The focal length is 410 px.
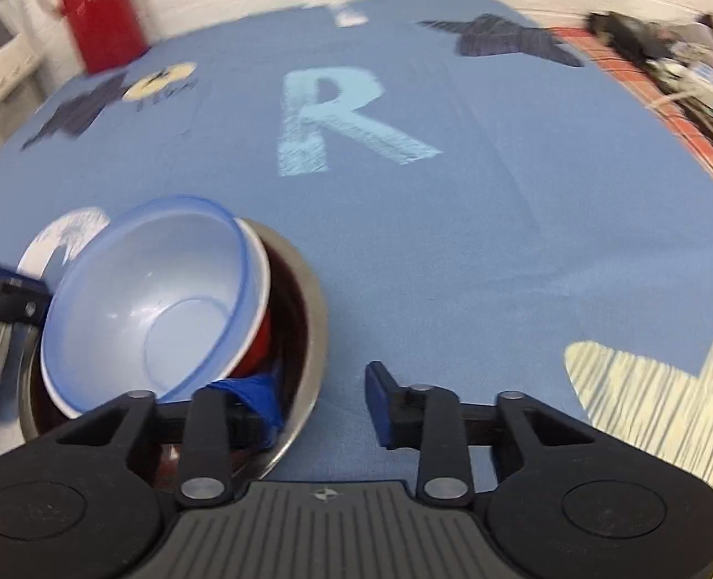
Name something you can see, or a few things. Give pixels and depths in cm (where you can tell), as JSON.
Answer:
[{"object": "red bowl", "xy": [257, 343]}, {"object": "steel bowl", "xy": [311, 326], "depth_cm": 13.4}]

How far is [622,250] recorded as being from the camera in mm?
214

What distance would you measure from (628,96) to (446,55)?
21.1cm

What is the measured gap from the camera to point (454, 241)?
0.232m

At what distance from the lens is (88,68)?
1.891 feet

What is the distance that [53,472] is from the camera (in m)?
0.050

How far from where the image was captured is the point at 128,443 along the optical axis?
65mm

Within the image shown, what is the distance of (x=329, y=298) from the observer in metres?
0.216

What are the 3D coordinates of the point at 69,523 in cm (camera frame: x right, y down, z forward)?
(-4.0, 3.4, 4.1)

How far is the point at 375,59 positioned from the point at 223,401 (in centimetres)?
43.6

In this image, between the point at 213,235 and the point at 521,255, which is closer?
the point at 213,235

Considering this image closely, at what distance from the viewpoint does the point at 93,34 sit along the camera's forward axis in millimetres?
527

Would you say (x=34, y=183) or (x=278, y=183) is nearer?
(x=278, y=183)

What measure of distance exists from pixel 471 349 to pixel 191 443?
147 mm

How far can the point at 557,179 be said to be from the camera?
258 millimetres

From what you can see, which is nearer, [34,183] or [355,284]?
[355,284]

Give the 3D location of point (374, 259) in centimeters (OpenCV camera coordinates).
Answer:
(1.0, -1.7, 23.0)

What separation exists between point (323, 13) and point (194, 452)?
2.365 feet
